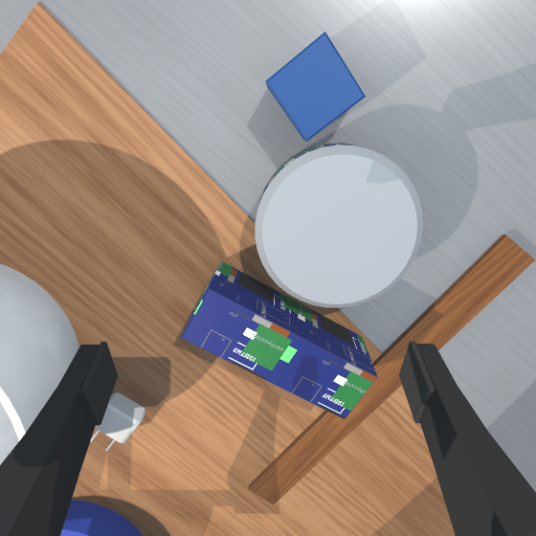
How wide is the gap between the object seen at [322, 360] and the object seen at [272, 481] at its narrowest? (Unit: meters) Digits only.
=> 0.014
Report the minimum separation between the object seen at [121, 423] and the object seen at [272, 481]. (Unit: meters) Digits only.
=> 0.097
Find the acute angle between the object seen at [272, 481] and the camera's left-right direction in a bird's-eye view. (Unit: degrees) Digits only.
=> 52
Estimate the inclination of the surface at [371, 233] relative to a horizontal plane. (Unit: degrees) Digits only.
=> 0
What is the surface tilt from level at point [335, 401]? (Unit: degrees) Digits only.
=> 0
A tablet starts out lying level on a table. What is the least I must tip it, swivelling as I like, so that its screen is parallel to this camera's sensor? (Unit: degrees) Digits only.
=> 19
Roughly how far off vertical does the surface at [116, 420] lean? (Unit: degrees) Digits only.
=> 90
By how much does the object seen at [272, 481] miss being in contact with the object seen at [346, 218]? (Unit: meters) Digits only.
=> 0.042
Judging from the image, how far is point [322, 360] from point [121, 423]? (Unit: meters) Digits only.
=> 0.148
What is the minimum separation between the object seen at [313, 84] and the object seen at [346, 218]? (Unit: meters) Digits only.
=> 0.005
